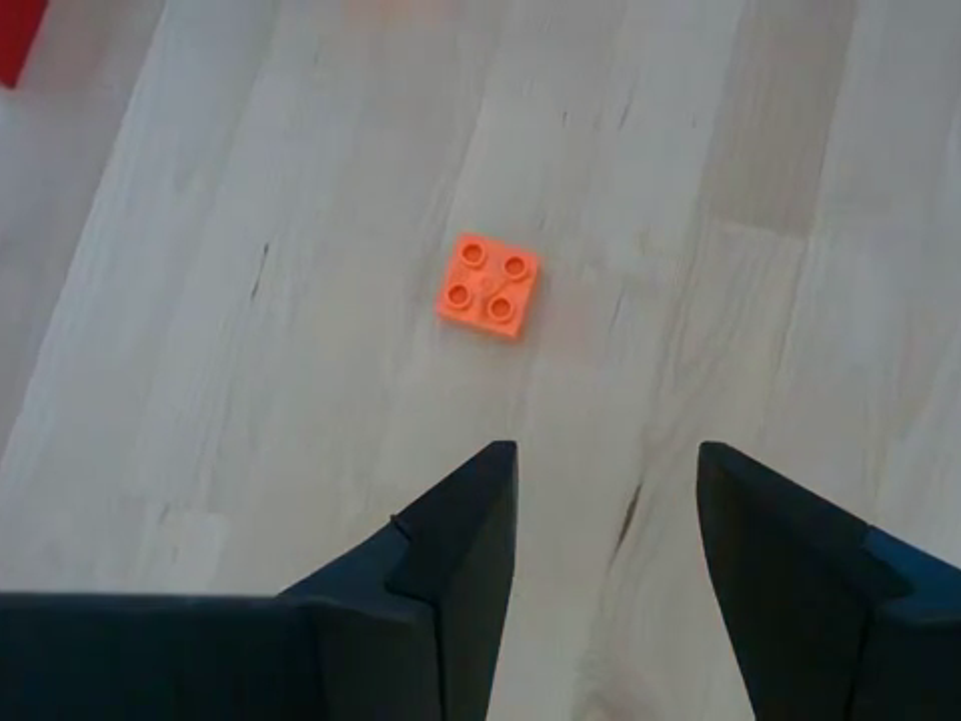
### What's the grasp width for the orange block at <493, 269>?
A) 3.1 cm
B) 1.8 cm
A

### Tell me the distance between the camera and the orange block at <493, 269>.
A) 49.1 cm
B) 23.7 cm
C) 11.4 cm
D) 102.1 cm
B

